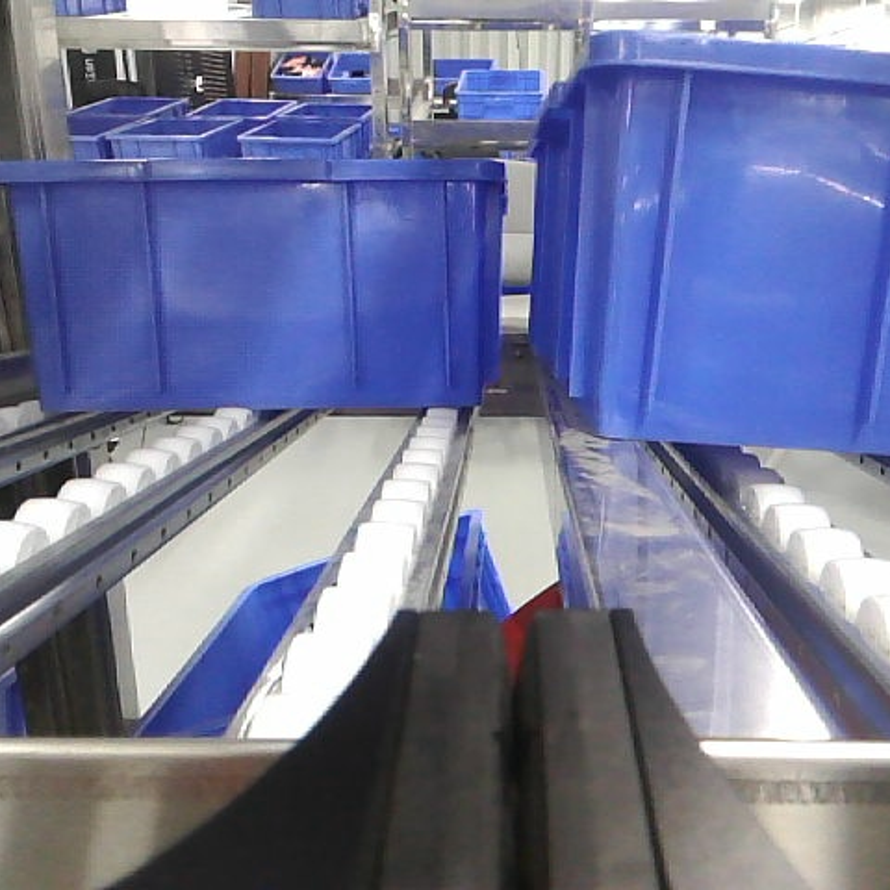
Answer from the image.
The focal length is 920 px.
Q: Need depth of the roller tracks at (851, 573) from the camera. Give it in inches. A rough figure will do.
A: The camera is 13 inches from the roller tracks at (851, 573).
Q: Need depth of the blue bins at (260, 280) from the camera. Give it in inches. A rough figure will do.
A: The camera is 24 inches from the blue bins at (260, 280).
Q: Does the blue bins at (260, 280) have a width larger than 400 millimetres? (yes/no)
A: no
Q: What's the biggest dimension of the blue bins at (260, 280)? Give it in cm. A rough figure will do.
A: About 32 centimetres, I think.
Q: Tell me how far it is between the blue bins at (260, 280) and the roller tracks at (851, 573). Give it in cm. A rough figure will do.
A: Around 43 centimetres.
